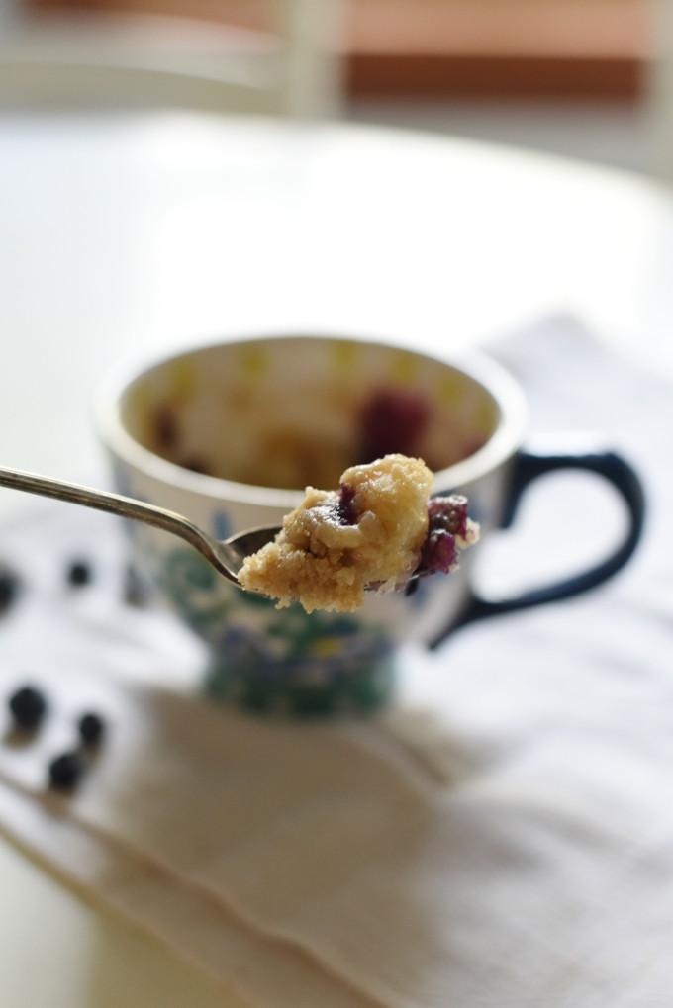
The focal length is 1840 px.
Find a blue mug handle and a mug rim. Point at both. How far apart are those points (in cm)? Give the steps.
Blue mug handle: pixel (586, 578), depth ≈ 45.8 cm
Mug rim: pixel (292, 497), depth ≈ 41.9 cm
Gap across the image ≈ 7.5 cm
Depth gap = 45.8 - 41.9 = 3.9 cm
Distance = √(gap across the image² + depth gap²) = √(7.5² + 3.9²) = 8.5 cm
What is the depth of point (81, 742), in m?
0.437
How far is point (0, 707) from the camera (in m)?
0.444
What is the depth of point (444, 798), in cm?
42.6
